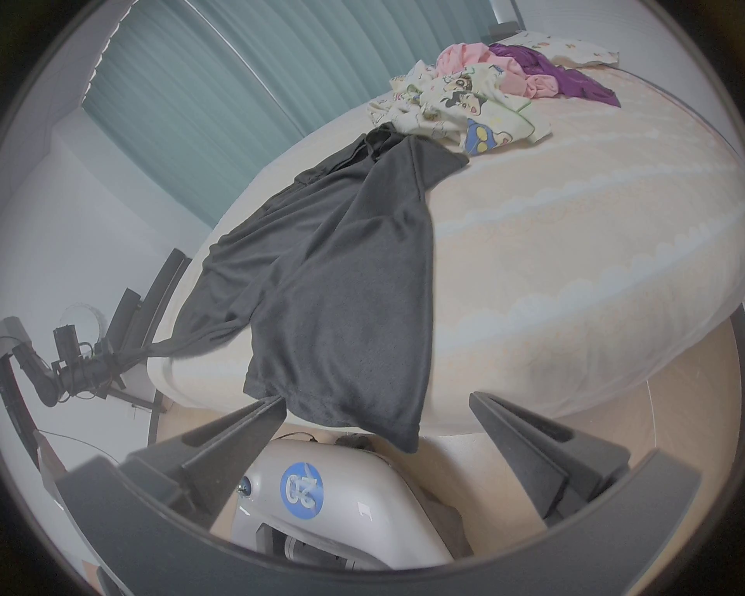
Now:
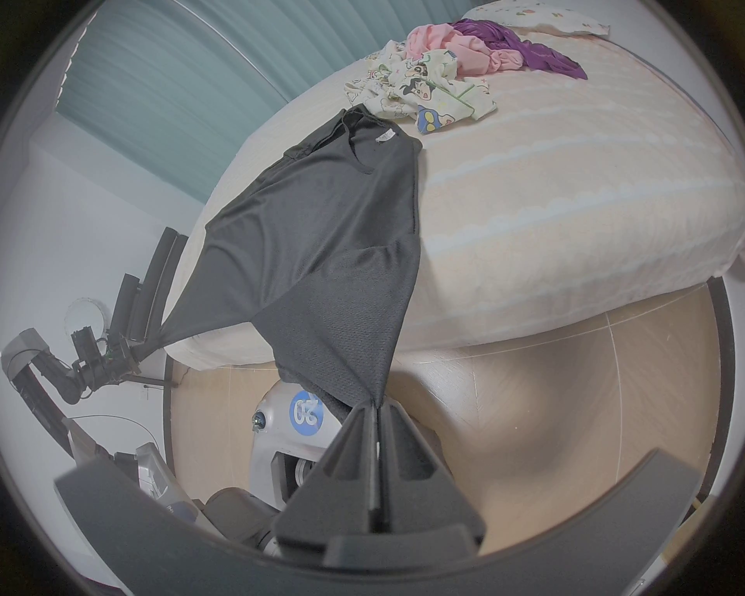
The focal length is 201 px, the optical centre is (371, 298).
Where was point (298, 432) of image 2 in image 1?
[290, 512]
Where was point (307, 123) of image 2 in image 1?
[324, 151]
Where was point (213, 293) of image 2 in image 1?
[196, 336]
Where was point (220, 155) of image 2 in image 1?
[235, 184]
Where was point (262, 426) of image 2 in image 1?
[247, 493]
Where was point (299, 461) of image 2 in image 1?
[289, 538]
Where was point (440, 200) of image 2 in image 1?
[525, 241]
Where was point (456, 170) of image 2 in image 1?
[534, 199]
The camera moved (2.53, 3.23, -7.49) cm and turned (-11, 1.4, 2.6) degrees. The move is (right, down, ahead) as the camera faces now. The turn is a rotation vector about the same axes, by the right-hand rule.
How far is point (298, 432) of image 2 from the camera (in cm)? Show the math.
In image 1: (290, 512)
Lens distortion: too large to triangulate
Depth by eye ≈ 34.4 cm
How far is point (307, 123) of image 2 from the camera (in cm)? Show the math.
In image 1: (324, 151)
Lens distortion: too large to triangulate
Depth by eye ≈ 43.9 cm
